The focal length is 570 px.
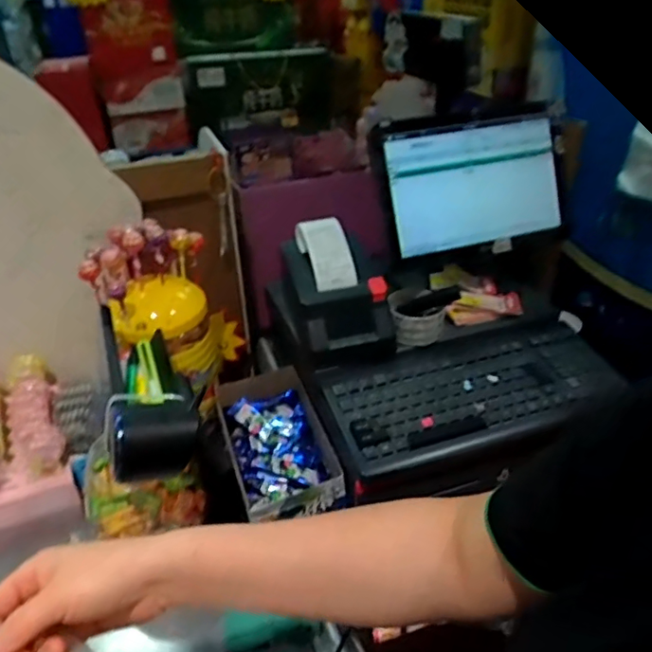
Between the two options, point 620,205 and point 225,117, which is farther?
point 225,117

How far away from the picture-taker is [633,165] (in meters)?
0.788

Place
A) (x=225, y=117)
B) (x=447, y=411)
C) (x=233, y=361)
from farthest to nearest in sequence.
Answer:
(x=225, y=117) > (x=233, y=361) > (x=447, y=411)

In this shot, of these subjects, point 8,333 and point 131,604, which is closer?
point 131,604

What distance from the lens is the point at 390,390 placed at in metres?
0.727

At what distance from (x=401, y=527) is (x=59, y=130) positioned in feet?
2.080

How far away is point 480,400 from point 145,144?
200.7 centimetres

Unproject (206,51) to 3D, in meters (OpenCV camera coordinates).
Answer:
(-0.484, -1.109, 2.305)

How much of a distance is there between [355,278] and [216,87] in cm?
180.6

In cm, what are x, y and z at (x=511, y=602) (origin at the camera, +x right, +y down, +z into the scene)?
(12.3, 18.3, 37.9)

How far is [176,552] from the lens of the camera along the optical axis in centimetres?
37.5

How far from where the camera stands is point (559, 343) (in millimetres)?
803

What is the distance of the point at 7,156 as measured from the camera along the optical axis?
70.9 centimetres

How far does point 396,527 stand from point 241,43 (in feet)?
8.829

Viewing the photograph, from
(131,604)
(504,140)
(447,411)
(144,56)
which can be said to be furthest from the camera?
(144,56)

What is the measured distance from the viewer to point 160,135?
2.289 metres

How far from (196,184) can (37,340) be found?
31.7cm

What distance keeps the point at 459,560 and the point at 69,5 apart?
2.330 meters

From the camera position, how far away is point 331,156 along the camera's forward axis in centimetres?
115.4

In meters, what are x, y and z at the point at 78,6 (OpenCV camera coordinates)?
(-0.872, -1.125, 2.007)

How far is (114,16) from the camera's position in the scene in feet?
6.425

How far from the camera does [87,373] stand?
0.840 m

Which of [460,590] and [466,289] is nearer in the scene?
[460,590]
